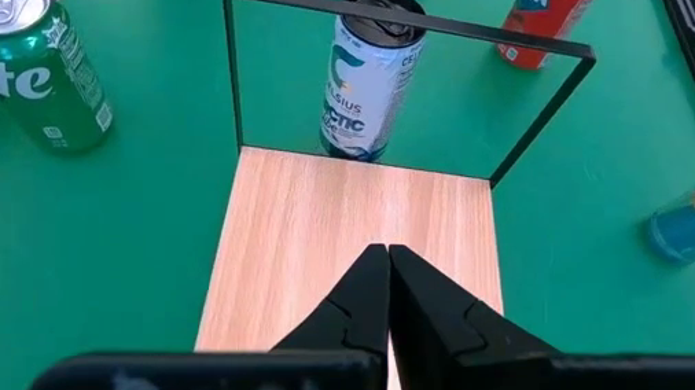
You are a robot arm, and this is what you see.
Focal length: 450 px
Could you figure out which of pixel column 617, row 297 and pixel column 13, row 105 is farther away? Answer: I think pixel column 617, row 297.
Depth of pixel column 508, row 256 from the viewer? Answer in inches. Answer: About 14.5 in from the camera.
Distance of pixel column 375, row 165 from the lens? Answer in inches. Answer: Maybe 13.5 in.
